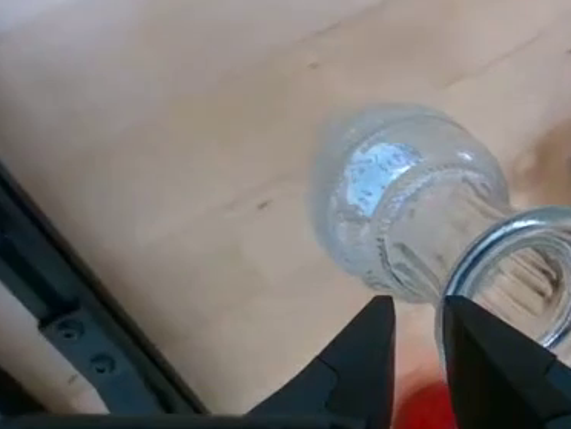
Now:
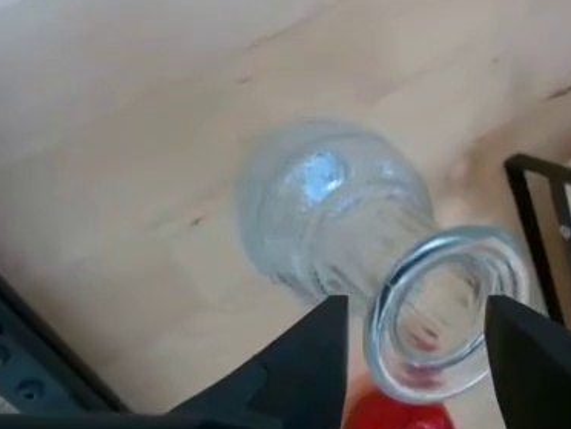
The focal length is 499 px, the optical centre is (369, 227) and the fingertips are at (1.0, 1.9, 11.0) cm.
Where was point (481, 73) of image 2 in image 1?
[554, 63]
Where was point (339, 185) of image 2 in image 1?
[411, 167]
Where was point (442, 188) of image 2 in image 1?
[511, 179]
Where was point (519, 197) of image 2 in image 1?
out of view
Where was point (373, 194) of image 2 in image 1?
[446, 177]
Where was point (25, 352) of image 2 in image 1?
[98, 328]
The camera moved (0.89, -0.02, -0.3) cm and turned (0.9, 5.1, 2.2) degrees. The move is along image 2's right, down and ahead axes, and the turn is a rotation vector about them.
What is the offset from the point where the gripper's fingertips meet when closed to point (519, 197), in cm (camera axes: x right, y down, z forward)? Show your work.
Match in image 1: out of view, so can't triangulate
Estimated depth: about 29.6 cm
Right of the camera = (x - centre x) * depth / focal length = (519 - 369) * 29.6 / 499 = 8.9 cm
Down from the camera = (y - centre y) * depth / focal length = (197 - 227) * 29.6 / 499 = -1.8 cm
From the fingertips = (right, down, depth) - fingertips = (8.9, -1.8, 29.6) - (1.0, 1.9, 11.0) = (7.9, -3.7, 18.6) cm
Is that point where the fingertips would close? no
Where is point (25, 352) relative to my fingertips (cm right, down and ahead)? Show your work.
Match in image 1: (98, 328)
Lens distortion: small, but the point shifts too little to triangulate reliably
Estimated depth: about 19.5 cm
Right of the camera: about -13.6 cm
Down from the camera: about 5.0 cm
From the fingertips = (right, down, depth) - fingertips = (-13.6, 5.0, 19.5) - (1.0, 1.9, 11.0) = (-14.6, 3.1, 8.5) cm
Is that point where the fingertips would close? no
